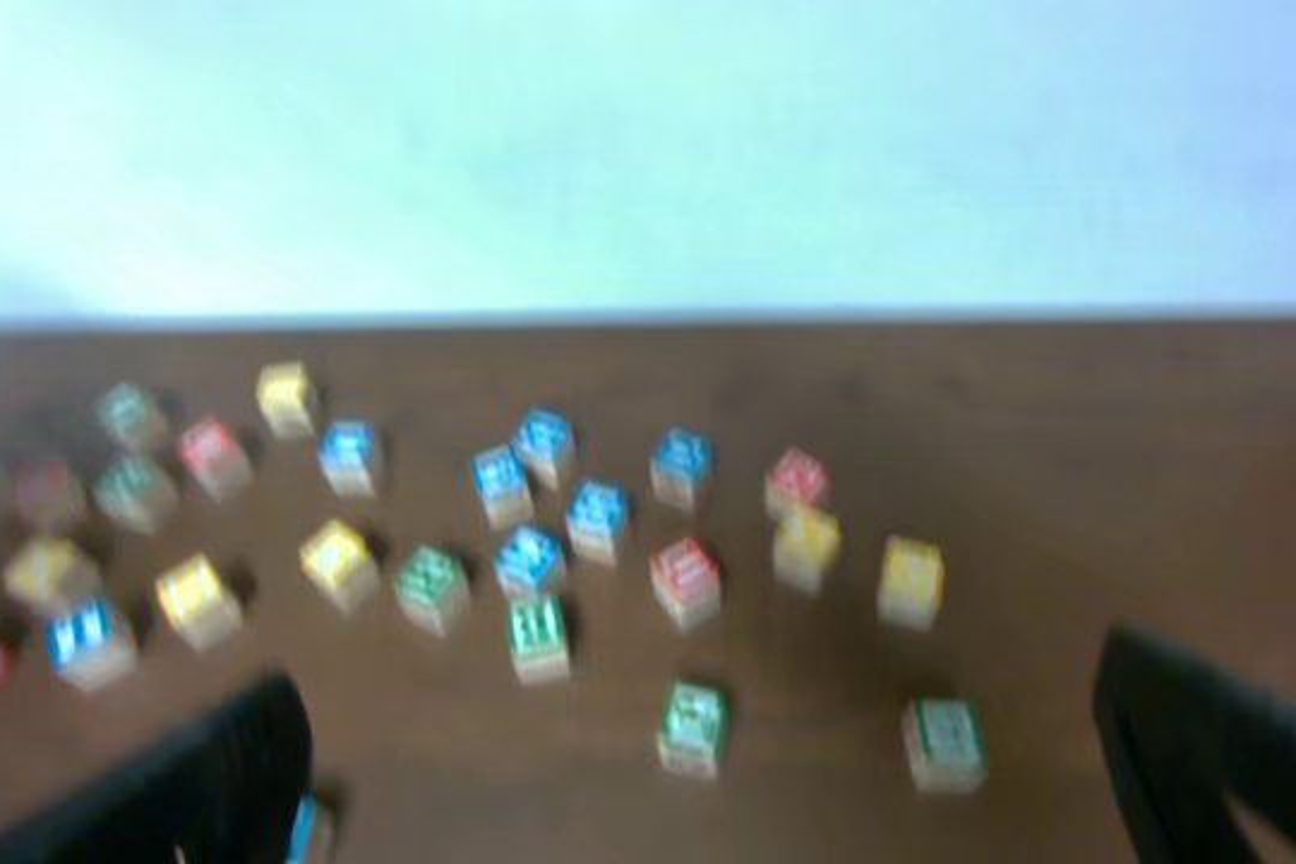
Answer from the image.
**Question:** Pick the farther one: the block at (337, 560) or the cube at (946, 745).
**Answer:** the block

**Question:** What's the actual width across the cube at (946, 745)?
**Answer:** 0.037 metres

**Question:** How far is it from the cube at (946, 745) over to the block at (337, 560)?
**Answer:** 0.356 metres

